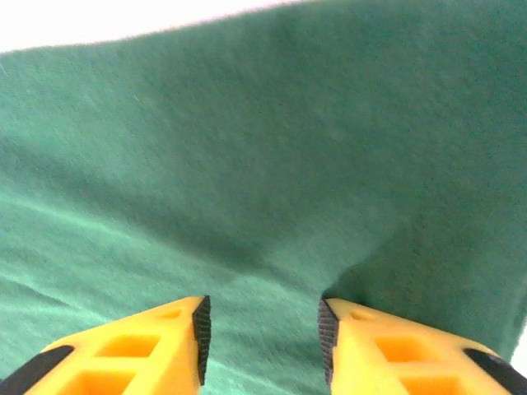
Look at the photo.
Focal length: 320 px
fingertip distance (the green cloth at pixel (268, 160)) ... 1.8 inches
